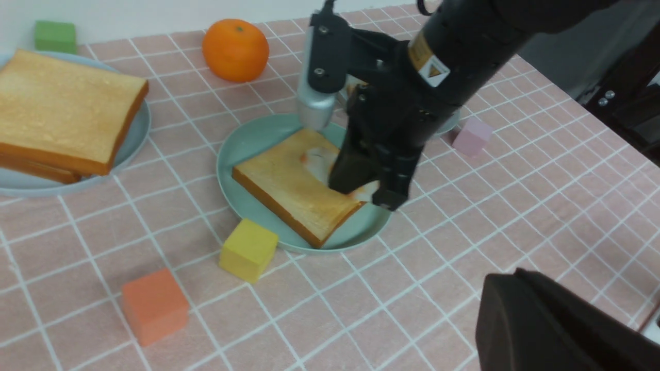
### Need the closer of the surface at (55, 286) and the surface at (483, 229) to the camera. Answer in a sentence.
The surface at (55, 286) is in front.

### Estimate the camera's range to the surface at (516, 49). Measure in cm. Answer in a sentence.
Its depth is about 28.5cm.

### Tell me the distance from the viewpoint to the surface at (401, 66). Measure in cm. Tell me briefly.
Looks like 31.7cm.

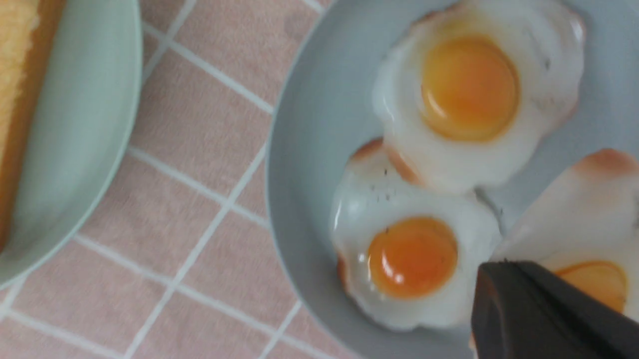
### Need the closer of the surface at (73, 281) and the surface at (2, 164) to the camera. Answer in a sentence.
The surface at (2, 164) is in front.

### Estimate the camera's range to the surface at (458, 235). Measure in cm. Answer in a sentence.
Its depth is about 19.4cm.

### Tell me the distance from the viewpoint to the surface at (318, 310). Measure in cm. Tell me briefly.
Looks like 18.6cm.

